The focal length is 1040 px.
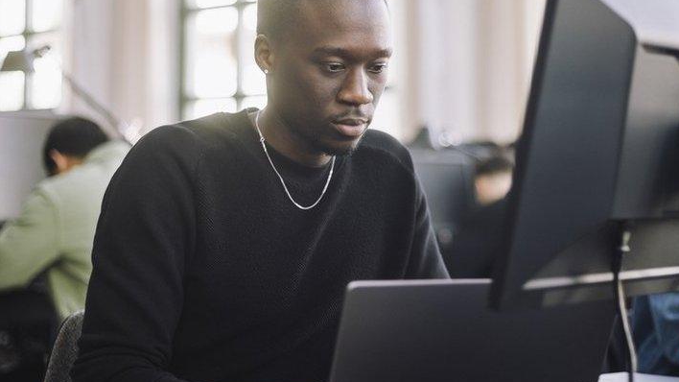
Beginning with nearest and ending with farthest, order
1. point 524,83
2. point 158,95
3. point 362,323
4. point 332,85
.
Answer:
point 362,323 < point 332,85 < point 524,83 < point 158,95

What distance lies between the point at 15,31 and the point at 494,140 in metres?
4.57

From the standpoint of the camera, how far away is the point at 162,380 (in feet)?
3.62

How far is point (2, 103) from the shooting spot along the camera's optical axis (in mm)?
8333

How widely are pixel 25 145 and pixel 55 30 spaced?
168 inches

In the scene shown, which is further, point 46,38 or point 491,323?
point 46,38

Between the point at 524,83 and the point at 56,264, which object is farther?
the point at 524,83

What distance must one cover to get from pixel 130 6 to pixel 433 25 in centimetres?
259

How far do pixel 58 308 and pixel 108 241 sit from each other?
1.92 m

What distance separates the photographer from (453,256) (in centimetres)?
363

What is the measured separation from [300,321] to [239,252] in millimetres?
124

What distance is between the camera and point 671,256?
93 centimetres

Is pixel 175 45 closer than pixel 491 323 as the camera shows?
No

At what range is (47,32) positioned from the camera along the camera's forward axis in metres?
7.85

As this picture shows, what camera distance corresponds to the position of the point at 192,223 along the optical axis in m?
1.26

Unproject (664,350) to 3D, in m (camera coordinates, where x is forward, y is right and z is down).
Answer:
(1.75, 0.55, 0.27)

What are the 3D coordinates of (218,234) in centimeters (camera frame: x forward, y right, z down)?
(128, -15, 5)

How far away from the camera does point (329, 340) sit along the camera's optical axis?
1357mm

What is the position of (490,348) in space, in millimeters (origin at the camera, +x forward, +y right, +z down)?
(933, 136, 142)

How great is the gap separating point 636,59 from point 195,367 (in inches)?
28.2

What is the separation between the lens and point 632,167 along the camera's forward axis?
2.72 ft

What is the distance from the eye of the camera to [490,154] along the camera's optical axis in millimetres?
4273

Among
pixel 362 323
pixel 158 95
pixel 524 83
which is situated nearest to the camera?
pixel 362 323
